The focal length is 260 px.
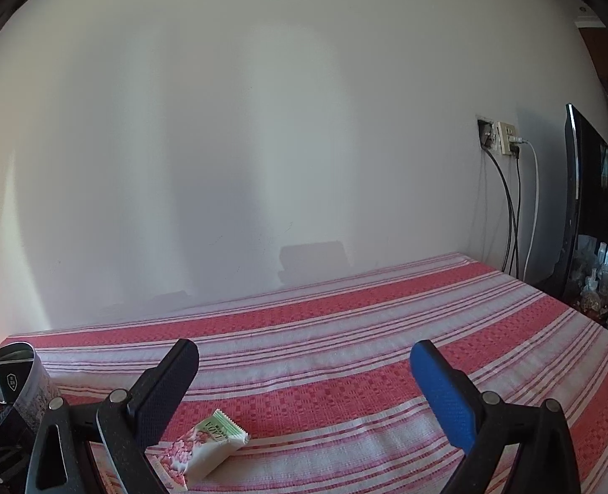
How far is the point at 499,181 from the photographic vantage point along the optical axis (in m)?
0.499

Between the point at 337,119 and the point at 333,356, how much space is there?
0.351 meters

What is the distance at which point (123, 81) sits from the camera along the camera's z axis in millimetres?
286

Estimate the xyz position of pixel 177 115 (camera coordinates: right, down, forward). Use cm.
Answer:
(-19.3, -20.6, 33.1)

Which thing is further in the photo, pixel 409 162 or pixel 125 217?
pixel 409 162

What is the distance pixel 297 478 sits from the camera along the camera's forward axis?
13.4cm

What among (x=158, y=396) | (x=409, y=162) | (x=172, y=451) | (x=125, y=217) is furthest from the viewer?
(x=409, y=162)

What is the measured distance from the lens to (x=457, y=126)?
43.6cm

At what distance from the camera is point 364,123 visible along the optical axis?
396mm

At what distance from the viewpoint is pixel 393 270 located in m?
0.469

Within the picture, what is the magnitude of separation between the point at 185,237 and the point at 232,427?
0.302 m

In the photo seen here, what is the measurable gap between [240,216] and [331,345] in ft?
0.777

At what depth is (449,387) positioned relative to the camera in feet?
0.224

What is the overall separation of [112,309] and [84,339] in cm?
8.6

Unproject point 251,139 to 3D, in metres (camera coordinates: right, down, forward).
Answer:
(-0.079, -0.165, 0.368)

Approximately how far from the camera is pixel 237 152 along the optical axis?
1.211ft

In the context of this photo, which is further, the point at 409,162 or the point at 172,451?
the point at 409,162

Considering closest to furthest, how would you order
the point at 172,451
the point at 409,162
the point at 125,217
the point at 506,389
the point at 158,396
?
the point at 158,396 → the point at 172,451 → the point at 506,389 → the point at 125,217 → the point at 409,162

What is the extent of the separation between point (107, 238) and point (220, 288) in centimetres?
22.7

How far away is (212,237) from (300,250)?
5.80 inches

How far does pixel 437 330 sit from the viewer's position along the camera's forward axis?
0.283 m

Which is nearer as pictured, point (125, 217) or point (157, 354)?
point (157, 354)

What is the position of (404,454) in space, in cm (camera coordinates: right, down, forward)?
(7.8, 15.7, 14.0)
